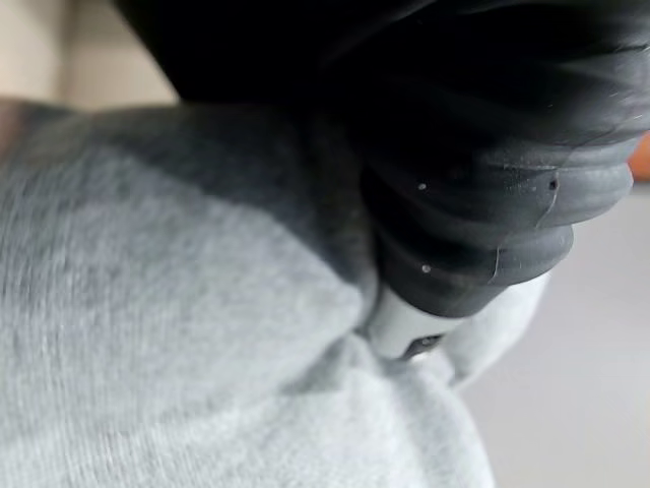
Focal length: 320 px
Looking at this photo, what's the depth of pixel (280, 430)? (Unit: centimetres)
7.8

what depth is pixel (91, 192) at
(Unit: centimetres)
7.2

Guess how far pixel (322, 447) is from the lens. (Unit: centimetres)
8.1

